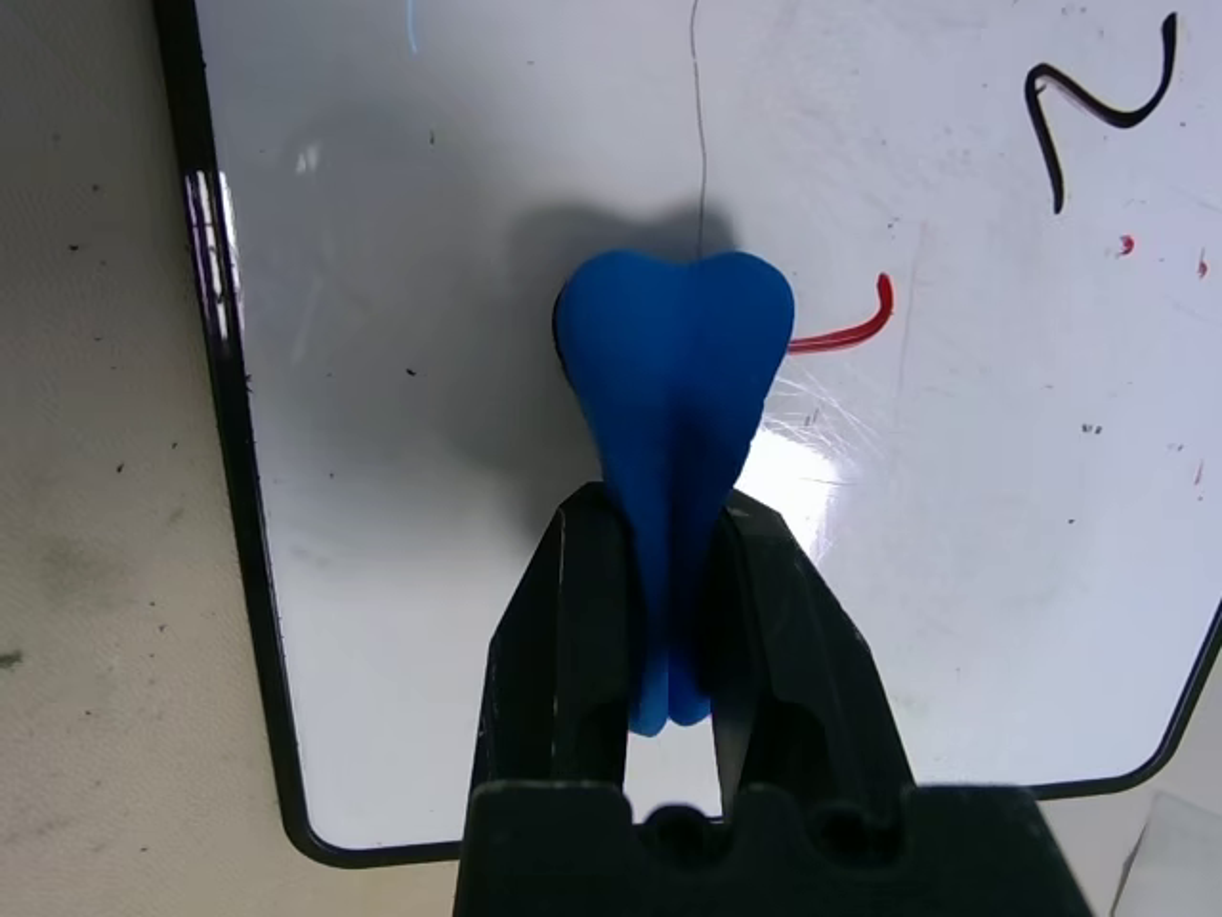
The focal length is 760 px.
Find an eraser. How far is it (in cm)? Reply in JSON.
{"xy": [673, 383], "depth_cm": 10.8}
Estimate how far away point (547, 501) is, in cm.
14.4
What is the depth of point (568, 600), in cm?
9.3
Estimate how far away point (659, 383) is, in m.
0.11
